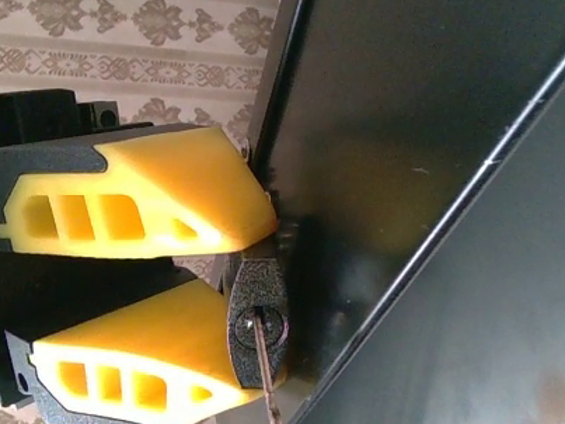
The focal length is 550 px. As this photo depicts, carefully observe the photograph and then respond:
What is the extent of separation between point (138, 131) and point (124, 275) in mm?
59

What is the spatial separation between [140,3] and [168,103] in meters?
0.141

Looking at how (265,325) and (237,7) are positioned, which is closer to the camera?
(265,325)

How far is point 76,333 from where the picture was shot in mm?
143

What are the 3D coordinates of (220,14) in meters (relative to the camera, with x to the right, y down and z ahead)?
(-0.090, -0.286, 0.817)

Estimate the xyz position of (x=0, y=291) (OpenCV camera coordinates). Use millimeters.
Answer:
(-80, 23, 153)

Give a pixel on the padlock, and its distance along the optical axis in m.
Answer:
[254,301], 0.112 m

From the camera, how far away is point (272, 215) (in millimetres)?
124

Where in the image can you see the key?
(268, 385)

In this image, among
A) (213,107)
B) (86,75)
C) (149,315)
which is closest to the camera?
(149,315)

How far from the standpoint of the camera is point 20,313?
0.157 meters

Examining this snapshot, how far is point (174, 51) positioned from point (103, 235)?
72.2 cm

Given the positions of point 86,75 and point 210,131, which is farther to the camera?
point 86,75

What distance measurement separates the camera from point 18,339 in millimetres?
145

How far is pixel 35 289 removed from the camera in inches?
6.30

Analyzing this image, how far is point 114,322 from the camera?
0.482 ft

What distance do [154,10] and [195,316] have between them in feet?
2.394

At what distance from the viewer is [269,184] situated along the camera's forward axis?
14.8cm

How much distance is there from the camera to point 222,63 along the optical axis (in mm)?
817
